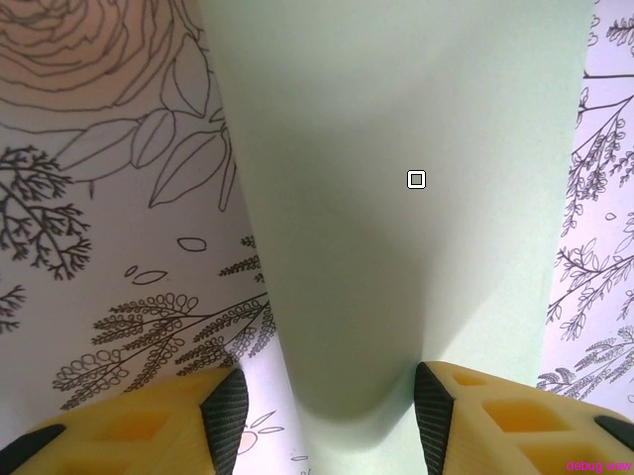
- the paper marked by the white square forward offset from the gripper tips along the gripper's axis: 1.4 cm.
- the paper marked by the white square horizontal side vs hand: Right.
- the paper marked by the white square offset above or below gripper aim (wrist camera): Up 4.6 cm.
